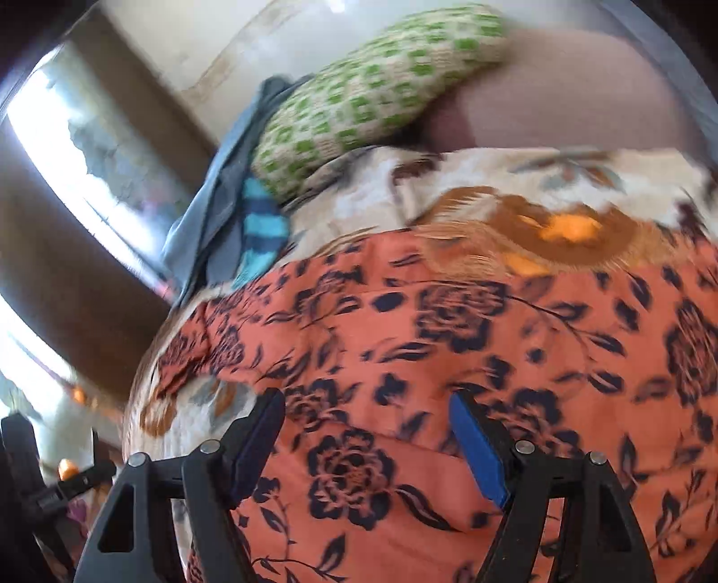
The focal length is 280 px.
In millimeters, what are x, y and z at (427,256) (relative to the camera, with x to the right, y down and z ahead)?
(50, -47, 210)

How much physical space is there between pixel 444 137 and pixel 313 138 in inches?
8.83

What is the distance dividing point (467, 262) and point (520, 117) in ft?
1.059

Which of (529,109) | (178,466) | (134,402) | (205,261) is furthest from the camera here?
(205,261)

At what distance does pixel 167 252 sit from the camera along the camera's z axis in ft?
1.662

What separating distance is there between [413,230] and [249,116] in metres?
0.493

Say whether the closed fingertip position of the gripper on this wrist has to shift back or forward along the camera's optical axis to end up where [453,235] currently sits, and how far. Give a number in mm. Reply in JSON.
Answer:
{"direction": "forward", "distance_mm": 84}

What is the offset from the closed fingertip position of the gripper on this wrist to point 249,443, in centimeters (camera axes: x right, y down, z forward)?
(-3.6, 0.3, -5.6)

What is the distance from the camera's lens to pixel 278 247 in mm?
408

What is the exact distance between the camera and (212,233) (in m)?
0.479

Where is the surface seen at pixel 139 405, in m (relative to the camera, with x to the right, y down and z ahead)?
(-0.412, 0.164, 0.360)

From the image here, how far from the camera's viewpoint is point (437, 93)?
328mm

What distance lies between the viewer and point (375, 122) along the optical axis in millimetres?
368

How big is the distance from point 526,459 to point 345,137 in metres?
0.474

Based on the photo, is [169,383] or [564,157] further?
[169,383]

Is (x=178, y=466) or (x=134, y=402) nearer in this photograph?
(x=178, y=466)

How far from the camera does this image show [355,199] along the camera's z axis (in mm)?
372

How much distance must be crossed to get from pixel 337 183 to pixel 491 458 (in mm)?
452

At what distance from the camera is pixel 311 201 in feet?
1.468

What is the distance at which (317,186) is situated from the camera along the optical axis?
1.505 feet

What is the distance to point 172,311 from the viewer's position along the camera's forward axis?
52.7 cm

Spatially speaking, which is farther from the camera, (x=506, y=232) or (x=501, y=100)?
(x=501, y=100)

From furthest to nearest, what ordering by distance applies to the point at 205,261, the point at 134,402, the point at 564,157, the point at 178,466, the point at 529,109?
the point at 205,261 → the point at 134,402 → the point at 529,109 → the point at 564,157 → the point at 178,466

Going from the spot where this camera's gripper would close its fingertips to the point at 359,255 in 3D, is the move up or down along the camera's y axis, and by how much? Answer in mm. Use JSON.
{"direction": "up", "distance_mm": 90}

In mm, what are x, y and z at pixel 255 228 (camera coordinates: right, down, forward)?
(-199, -160, 459)

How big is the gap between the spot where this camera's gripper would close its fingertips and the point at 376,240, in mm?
153

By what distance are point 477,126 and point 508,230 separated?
28.0 centimetres
